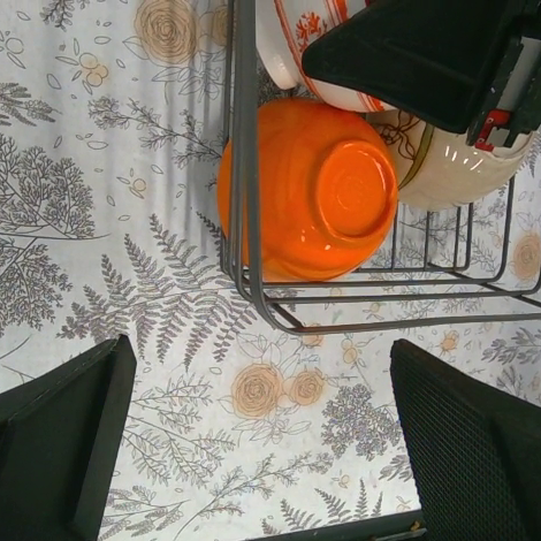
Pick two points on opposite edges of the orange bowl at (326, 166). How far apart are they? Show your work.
Physical span ≈ 9.7 cm
Edge pixels: (326, 105), (329, 279)
Apparent span = √((329 − 326)² + (279 − 105)²) = 174 px
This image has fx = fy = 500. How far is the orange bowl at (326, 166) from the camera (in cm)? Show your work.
Distance from the camera = focal length × physical span ÷ apparent span = 500 × 9.7 ÷ 174 = 27.9 cm
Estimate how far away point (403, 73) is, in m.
0.21
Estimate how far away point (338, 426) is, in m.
0.39
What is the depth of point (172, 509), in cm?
33.1
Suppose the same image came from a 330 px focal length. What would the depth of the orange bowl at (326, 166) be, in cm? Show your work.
Distance from the camera = focal length × physical span ÷ apparent span = 330 × 9.7 ÷ 174 = 18.4 cm
